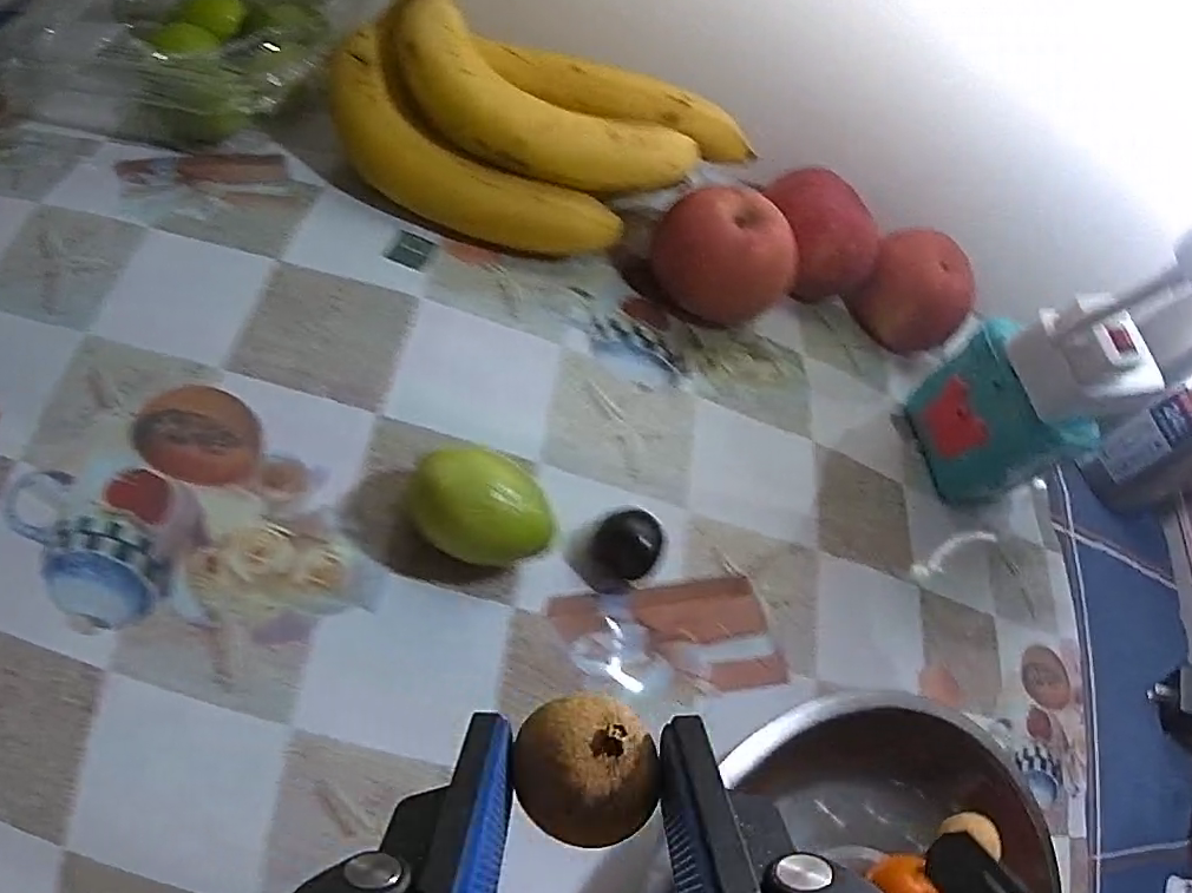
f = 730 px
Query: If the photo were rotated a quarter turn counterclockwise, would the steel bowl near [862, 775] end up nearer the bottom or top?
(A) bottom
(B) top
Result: (B) top
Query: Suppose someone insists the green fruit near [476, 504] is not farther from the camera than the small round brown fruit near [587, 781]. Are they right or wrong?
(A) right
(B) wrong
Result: (B) wrong
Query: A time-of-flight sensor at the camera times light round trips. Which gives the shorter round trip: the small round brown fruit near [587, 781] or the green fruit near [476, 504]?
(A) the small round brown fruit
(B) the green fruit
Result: (A) the small round brown fruit
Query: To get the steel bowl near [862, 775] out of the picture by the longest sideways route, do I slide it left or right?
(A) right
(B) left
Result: (B) left
